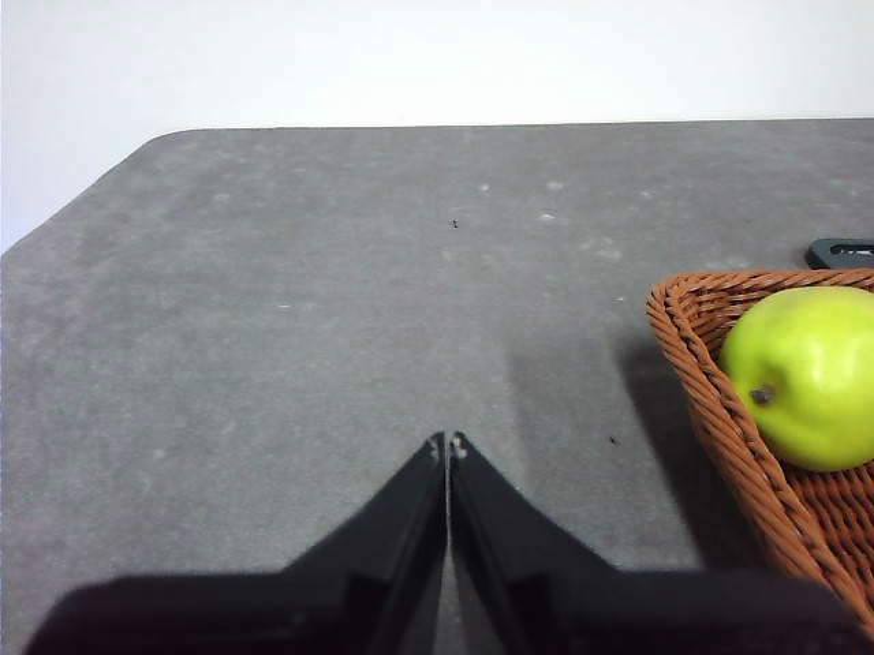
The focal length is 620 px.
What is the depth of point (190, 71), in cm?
70.2
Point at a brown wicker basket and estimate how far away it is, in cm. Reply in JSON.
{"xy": [710, 396], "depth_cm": 22.6}
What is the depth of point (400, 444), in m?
0.300
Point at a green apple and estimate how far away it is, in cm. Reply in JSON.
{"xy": [806, 377], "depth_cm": 22.7}
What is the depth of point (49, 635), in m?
0.051
